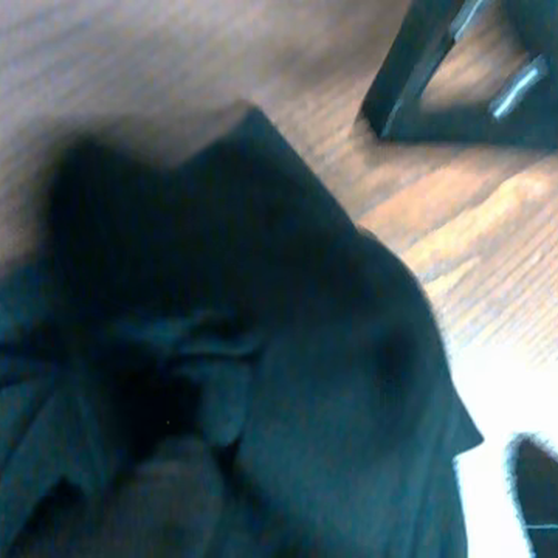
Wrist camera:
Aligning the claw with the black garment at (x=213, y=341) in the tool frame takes 0.060 meters to the left and 0.046 meters down.
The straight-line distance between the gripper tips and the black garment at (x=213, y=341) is 0.133 meters.
